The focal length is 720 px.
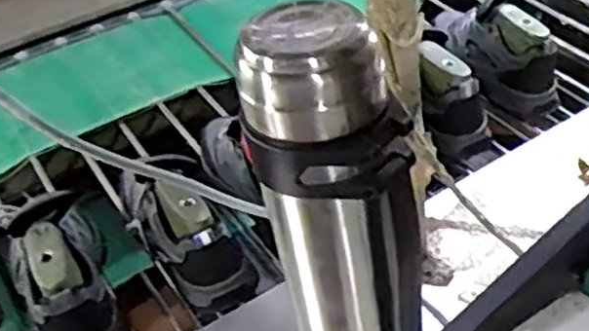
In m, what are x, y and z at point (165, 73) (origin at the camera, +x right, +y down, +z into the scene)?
(-0.220, -0.159, 1.329)

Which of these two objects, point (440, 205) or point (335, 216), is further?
point (440, 205)

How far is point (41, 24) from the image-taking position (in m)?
1.253

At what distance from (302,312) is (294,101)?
249 millimetres

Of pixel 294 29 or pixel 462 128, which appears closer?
pixel 294 29

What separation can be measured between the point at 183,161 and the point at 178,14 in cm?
54.0

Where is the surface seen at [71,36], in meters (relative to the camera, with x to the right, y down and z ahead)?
(-0.358, -0.209, 1.278)

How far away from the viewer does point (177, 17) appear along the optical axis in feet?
4.470

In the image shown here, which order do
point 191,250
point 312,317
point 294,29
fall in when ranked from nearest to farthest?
1. point 294,29
2. point 312,317
3. point 191,250

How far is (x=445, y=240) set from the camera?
2.779 ft

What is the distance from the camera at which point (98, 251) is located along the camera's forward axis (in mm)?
948

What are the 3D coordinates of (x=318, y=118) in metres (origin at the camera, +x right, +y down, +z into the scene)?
(0.017, -0.032, 0.498)

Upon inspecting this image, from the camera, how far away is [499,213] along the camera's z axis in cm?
86.1

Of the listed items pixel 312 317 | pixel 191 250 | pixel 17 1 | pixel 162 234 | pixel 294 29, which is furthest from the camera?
pixel 17 1

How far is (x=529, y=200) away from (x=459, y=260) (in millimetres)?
133

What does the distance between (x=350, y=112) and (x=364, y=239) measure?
0.115 metres

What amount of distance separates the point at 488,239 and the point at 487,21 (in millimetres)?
381

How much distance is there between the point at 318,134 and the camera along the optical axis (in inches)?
20.00

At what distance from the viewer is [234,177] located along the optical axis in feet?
3.197

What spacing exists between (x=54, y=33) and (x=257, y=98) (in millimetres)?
850

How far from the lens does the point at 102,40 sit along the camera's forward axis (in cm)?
130.4

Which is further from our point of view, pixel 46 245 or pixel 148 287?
pixel 148 287

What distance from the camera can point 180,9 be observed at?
1357 mm
